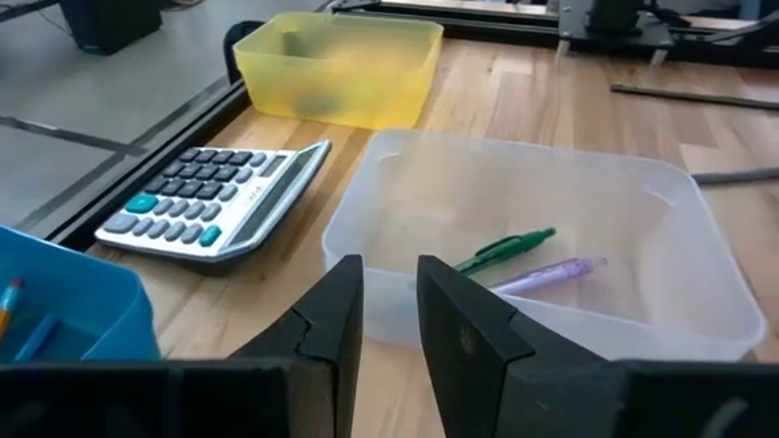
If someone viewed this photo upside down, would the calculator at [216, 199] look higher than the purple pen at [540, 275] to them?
No.
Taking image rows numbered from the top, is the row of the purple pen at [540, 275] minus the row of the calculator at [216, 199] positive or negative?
Positive.
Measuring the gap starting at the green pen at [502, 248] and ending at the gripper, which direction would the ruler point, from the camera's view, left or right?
Left.
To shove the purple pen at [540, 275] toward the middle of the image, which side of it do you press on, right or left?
Right.
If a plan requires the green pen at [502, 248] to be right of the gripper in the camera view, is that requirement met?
Yes.
